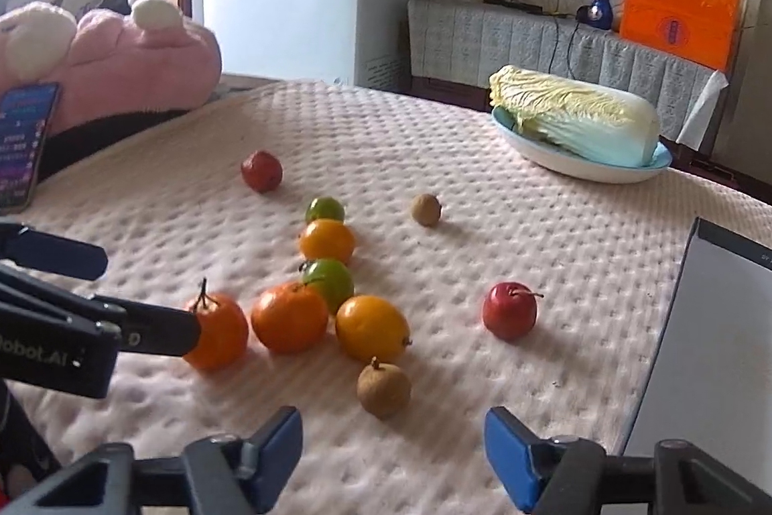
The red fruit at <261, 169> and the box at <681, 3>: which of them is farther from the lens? box
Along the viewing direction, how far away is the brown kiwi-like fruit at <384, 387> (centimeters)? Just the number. 20.9
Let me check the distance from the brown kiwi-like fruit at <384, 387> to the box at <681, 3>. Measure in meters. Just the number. 1.708
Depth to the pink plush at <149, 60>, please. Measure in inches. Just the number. 17.9
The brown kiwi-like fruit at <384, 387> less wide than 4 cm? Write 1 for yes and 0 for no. 1
